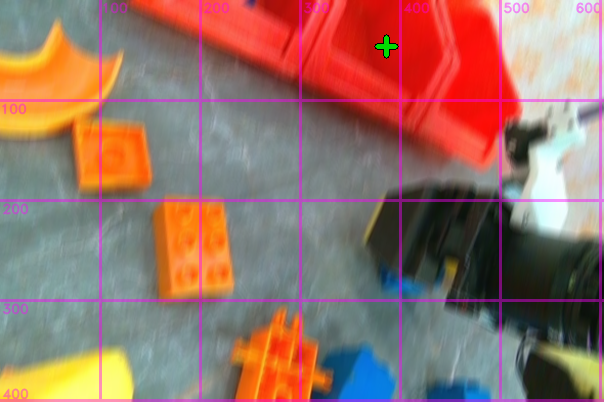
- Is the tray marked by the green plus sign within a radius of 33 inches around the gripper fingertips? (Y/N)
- Y
